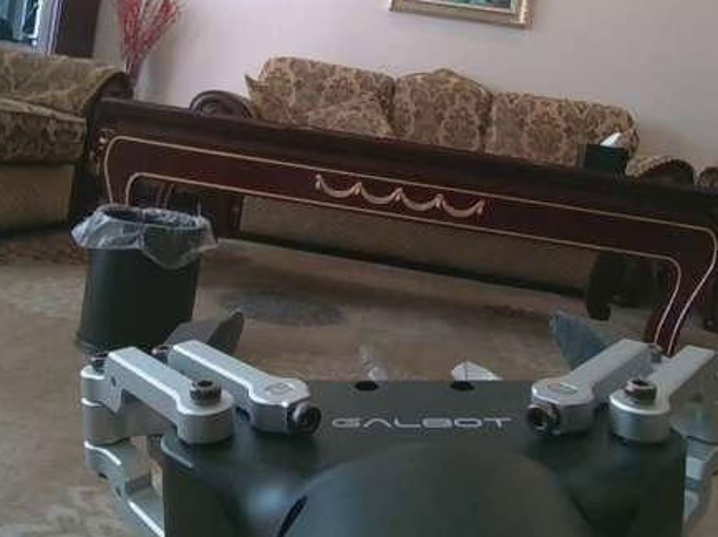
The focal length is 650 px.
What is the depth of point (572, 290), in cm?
283.8
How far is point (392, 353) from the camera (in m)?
1.542
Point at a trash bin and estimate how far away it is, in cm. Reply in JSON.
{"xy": [140, 287], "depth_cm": 121.9}
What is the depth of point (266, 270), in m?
2.347
